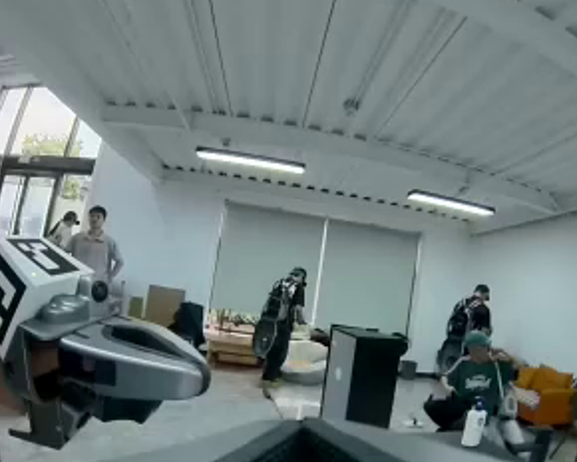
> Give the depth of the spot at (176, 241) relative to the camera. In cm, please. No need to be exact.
469
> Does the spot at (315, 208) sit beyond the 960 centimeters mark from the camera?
No.
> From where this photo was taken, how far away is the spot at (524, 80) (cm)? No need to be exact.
163
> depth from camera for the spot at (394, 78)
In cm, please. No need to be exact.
202
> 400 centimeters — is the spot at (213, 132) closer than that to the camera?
Yes.
